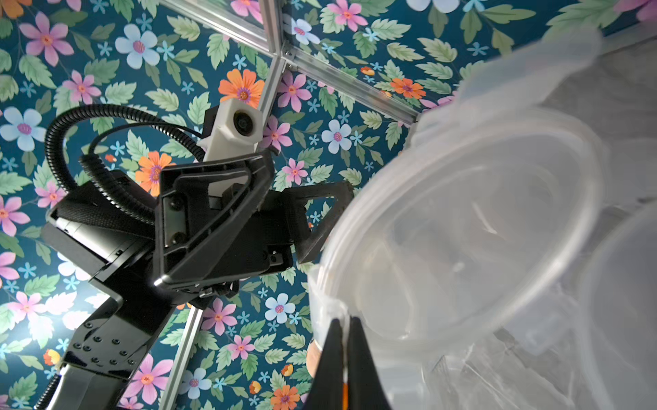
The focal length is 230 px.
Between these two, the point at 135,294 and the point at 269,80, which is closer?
the point at 135,294

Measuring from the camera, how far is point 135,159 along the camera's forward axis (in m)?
0.558

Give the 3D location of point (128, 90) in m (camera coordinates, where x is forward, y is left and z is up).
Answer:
(0.533, 0.488, 0.237)

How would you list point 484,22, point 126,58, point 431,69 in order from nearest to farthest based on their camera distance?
point 484,22 < point 431,69 < point 126,58

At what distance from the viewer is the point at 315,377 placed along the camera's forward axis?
0.067m

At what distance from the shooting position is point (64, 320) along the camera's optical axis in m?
0.540

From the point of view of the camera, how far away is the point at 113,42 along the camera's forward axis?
514 millimetres

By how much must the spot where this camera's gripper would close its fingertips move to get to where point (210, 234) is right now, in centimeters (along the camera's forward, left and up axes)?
(2.9, 7.0, 3.3)

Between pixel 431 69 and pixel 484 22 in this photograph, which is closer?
pixel 484 22

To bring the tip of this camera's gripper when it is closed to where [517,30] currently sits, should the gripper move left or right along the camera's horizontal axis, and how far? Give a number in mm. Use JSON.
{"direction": "right", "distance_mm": 229}

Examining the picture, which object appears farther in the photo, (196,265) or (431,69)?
(431,69)

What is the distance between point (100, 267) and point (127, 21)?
0.613m

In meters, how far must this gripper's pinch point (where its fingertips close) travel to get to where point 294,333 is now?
0.710

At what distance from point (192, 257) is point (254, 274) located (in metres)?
0.063

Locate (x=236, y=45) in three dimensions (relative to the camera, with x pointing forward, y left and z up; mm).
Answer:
(565, 252, 354)

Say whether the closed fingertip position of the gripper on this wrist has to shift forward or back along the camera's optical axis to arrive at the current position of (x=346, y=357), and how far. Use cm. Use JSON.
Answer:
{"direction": "back", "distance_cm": 2.2}

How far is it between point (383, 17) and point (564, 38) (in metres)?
0.236

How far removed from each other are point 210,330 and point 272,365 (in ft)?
0.696

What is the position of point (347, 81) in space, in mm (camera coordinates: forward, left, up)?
(601, -24, 290)

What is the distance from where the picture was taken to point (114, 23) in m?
0.510

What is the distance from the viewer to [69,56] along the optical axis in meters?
0.500

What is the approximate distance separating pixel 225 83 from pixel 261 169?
1.876 feet

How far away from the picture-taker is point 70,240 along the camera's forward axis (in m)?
0.170

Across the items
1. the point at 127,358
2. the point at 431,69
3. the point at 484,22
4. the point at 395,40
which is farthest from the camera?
the point at 431,69

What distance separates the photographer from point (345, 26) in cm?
41.8

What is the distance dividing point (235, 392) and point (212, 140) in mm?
798

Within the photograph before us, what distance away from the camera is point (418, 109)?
0.610m
